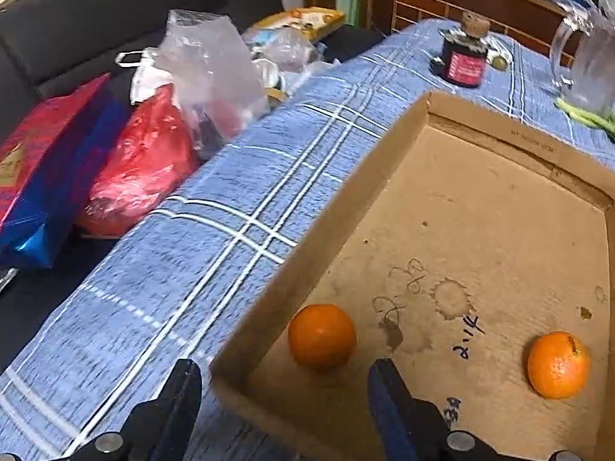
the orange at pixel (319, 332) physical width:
3.1 cm.
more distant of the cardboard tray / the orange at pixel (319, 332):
The cardboard tray.
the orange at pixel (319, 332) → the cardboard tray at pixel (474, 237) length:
13.9 cm.
